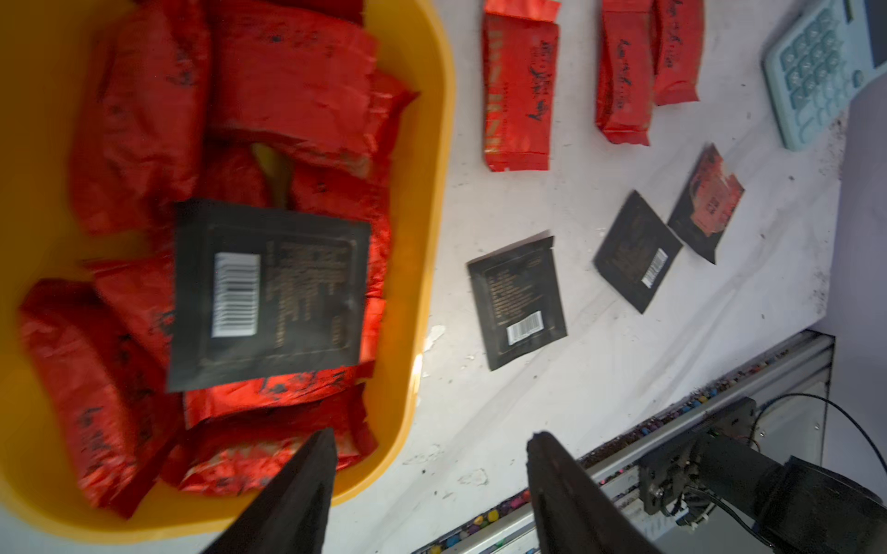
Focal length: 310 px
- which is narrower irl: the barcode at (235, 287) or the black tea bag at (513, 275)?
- The barcode.
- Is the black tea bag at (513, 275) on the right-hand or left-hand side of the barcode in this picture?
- Right.
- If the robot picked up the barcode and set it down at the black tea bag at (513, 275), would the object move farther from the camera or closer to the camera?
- Farther.
